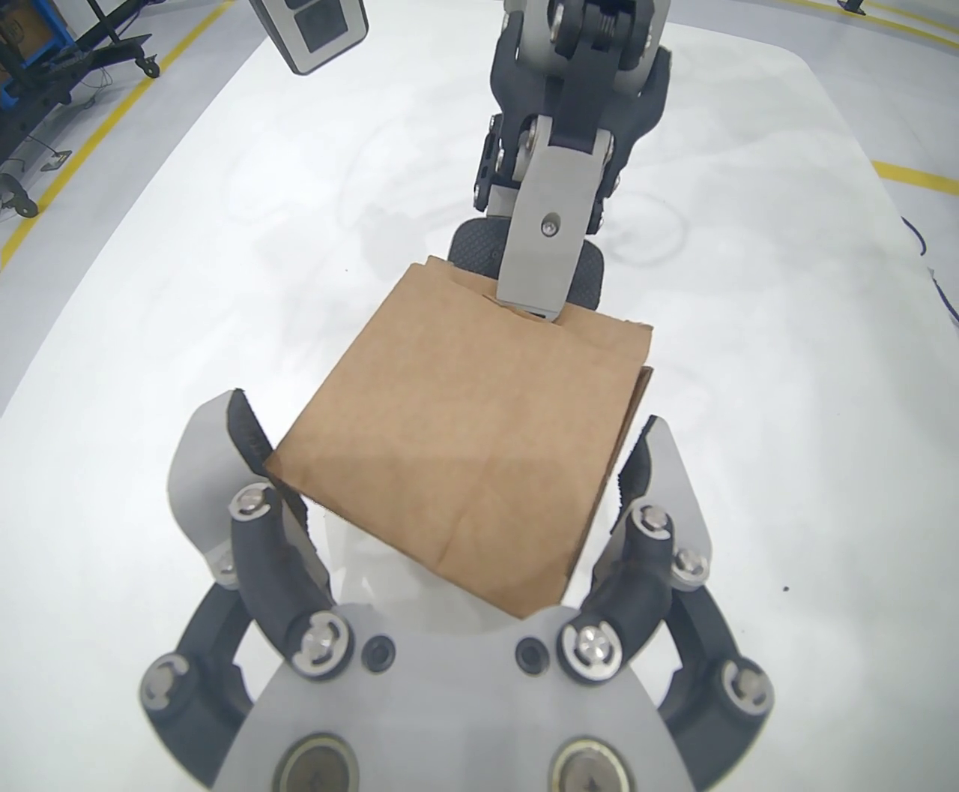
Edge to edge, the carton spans 82 mm.
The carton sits 95 mm from the camera.
